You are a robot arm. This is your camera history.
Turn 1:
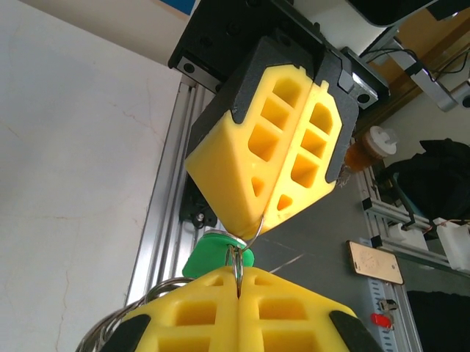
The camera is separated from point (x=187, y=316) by 7.2 centimeters.
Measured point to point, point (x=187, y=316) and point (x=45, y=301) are 39.1 centimeters apart.
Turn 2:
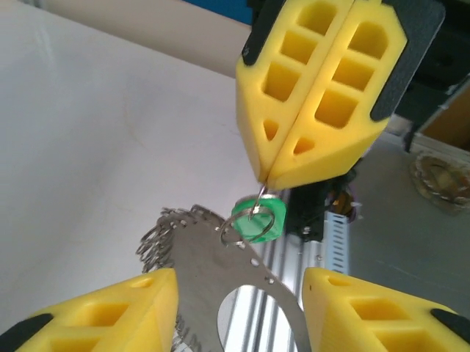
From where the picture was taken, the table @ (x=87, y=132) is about 52.5 centimeters away.
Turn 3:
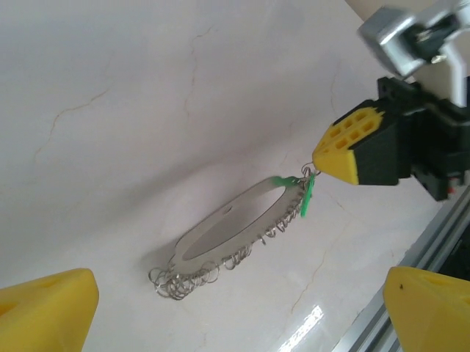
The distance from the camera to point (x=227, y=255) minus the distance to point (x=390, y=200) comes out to -13.6 centimeters.
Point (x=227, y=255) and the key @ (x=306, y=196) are 11.3 centimeters apart.
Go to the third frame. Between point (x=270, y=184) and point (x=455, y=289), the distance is 30.0 centimeters.
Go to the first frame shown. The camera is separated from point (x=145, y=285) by 43.0 centimeters.
